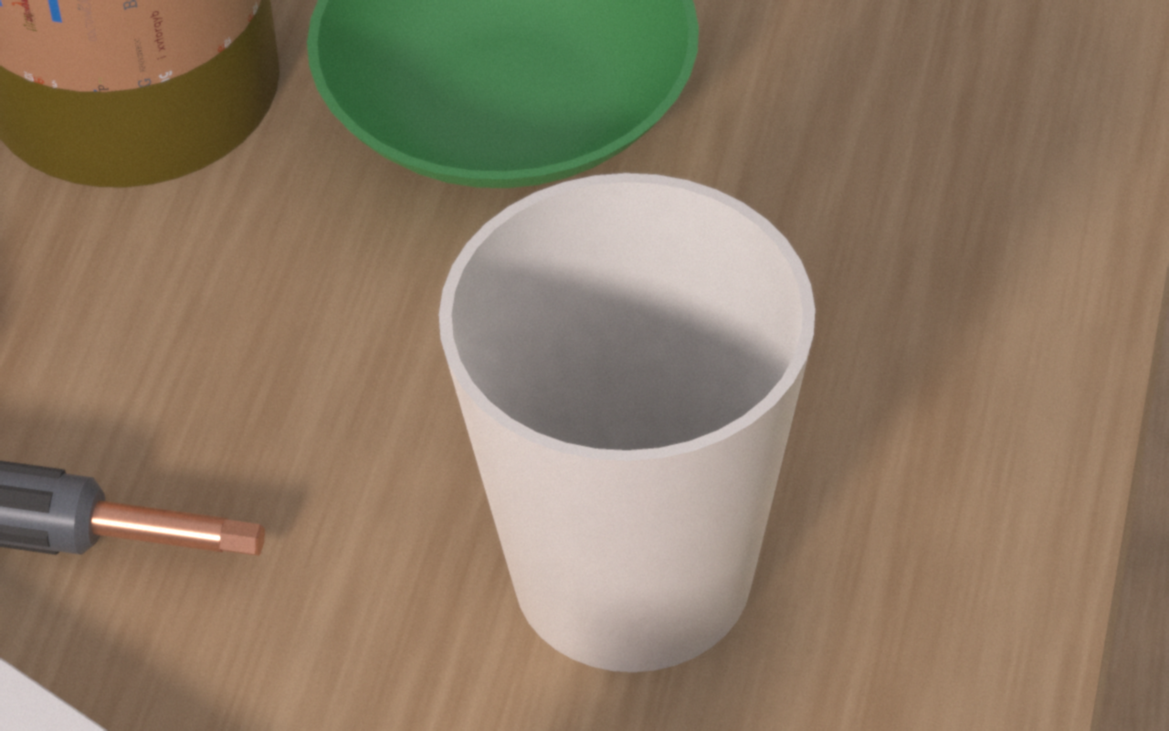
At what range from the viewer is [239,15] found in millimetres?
926

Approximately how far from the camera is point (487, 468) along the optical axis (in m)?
0.787

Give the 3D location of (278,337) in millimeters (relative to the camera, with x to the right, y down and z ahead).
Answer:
(-85, -8, 911)

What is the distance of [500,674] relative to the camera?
83.8cm

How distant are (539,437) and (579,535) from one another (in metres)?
0.038

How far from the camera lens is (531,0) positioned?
983 mm

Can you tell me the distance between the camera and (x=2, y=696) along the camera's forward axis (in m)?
0.813

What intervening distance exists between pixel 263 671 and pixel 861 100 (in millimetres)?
258

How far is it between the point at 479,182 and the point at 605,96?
0.218 ft

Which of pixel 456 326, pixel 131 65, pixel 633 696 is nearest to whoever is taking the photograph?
pixel 456 326

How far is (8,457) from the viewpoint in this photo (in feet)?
2.909

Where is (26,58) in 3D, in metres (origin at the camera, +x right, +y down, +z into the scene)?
(-0.156, -0.086, 0.914)

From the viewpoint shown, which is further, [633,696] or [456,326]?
[633,696]

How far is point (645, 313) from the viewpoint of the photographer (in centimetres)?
83.1

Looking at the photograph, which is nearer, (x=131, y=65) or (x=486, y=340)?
(x=486, y=340)

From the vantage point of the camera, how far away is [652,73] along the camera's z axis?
954mm

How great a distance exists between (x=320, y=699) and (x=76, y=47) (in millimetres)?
200

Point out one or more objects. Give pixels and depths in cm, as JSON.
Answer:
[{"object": "cup", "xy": [628, 366], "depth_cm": 84.4}]
